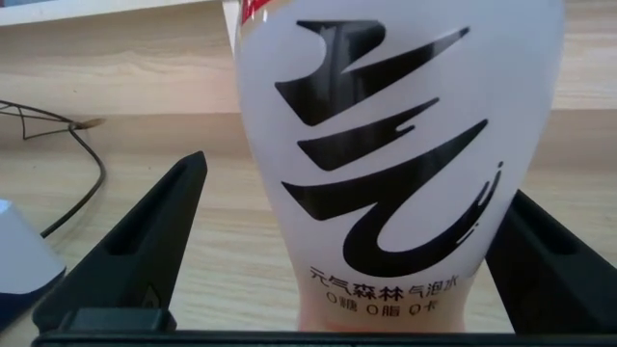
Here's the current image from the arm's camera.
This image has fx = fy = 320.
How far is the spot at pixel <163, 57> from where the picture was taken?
roughly 0.444 meters
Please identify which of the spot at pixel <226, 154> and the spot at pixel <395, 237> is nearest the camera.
the spot at pixel <395, 237>
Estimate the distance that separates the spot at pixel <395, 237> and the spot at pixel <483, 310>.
roughly 0.139 meters
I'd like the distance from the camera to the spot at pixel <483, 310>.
roughly 0.166 meters
